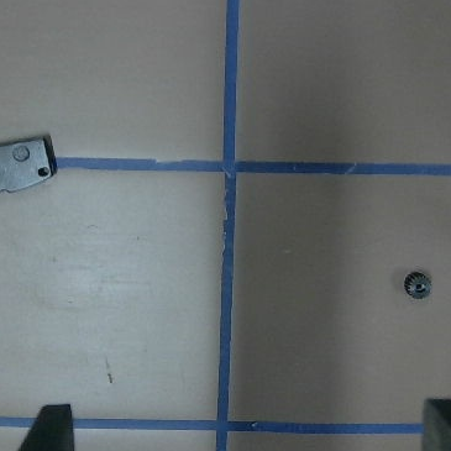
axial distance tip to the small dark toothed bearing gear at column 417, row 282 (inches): 13.3
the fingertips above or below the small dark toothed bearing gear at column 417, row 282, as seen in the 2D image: below
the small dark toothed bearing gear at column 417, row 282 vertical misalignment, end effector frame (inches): 1.8 down
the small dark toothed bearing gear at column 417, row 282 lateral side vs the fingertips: right
